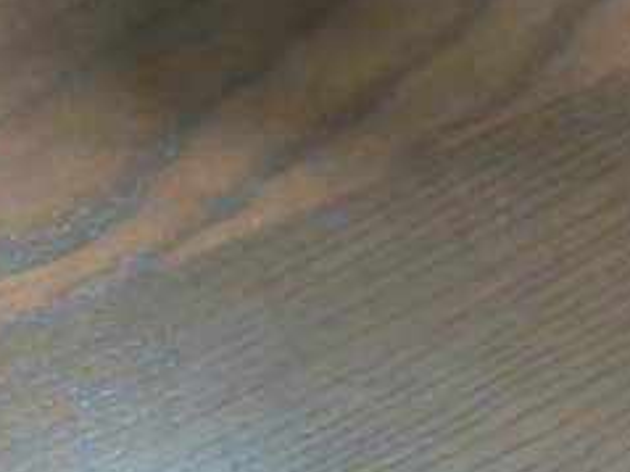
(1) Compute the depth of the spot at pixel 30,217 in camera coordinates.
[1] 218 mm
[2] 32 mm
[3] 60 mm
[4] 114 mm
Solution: 1
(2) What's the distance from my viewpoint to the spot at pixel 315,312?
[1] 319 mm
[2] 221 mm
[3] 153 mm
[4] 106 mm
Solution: 2
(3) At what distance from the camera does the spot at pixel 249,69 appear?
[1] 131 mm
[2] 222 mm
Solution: 2
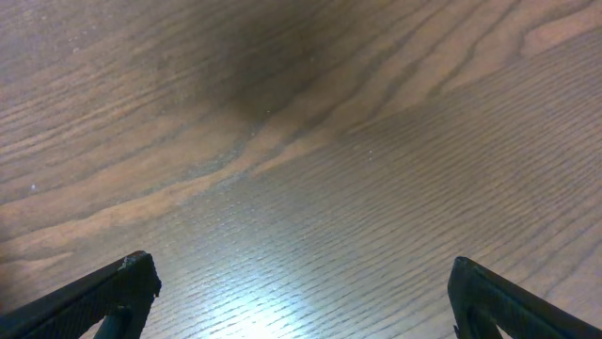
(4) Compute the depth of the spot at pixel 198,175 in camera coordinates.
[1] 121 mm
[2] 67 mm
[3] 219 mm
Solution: 3
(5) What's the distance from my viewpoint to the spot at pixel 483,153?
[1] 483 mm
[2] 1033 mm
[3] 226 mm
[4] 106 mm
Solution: 3
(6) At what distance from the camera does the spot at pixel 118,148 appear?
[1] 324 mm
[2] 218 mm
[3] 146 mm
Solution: 2
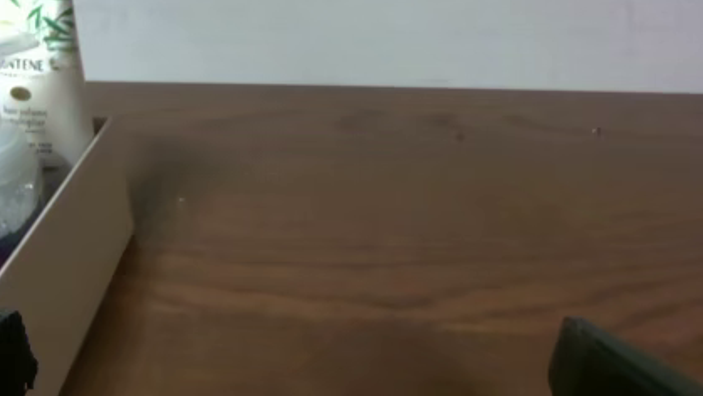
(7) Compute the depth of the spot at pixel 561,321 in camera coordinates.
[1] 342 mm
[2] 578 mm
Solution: 1
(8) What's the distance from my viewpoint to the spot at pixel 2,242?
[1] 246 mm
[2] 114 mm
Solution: 1
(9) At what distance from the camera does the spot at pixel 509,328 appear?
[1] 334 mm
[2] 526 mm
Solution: 1
